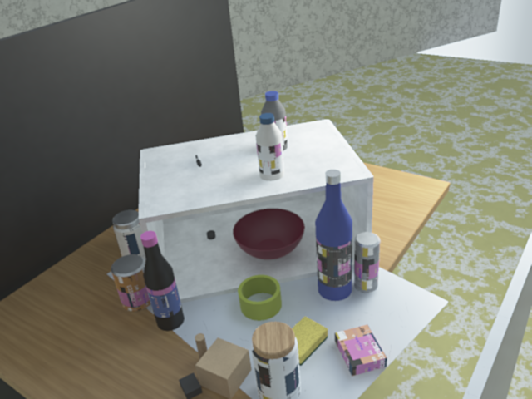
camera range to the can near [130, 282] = 1081 mm
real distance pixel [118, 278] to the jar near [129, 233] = 149 mm
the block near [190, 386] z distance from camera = 931 mm
